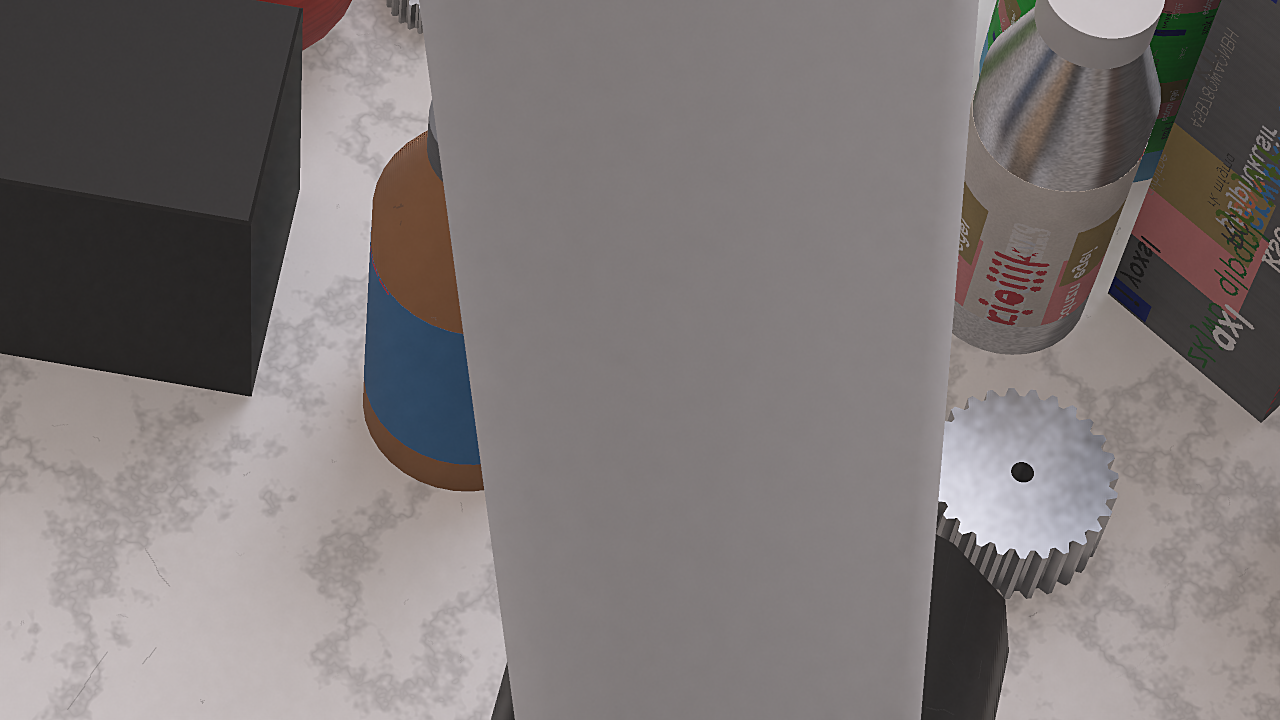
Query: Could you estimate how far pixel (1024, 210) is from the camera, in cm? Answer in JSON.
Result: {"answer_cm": 93.2}
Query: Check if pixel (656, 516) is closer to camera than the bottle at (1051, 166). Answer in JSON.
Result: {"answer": true}
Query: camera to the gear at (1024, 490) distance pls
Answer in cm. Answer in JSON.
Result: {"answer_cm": 94.4}
